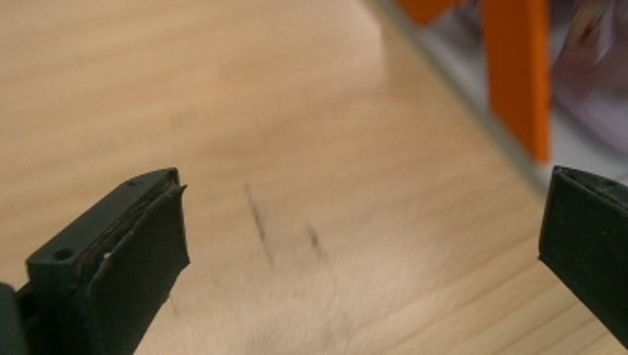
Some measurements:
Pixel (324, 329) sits 161 mm from the camera.
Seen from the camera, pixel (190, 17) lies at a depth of 259 mm.
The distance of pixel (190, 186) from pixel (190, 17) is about 128 mm.
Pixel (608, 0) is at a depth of 164 mm.
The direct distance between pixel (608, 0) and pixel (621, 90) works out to 49 mm.
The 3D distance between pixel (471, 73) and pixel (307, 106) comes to 93 mm.
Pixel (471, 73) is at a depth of 221 mm.
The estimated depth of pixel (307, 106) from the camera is 219 mm.
